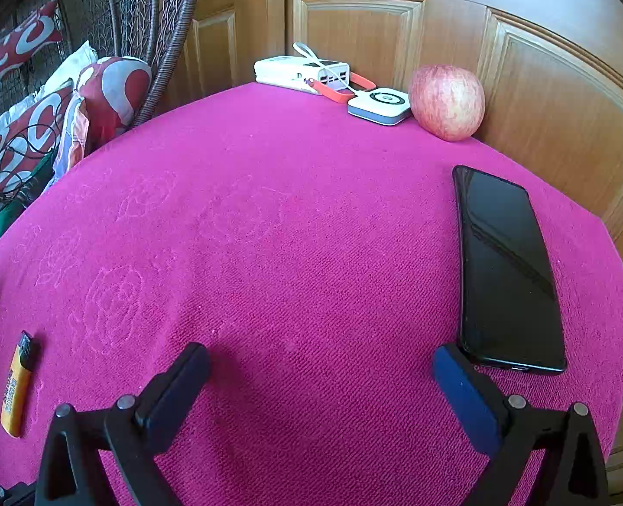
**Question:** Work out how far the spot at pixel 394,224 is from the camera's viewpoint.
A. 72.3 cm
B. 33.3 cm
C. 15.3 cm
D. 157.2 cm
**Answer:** C

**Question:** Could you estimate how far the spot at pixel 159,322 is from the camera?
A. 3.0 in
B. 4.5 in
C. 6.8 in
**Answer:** B

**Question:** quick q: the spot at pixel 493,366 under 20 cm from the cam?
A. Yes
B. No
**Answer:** A

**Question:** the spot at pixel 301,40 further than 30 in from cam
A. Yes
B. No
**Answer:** B

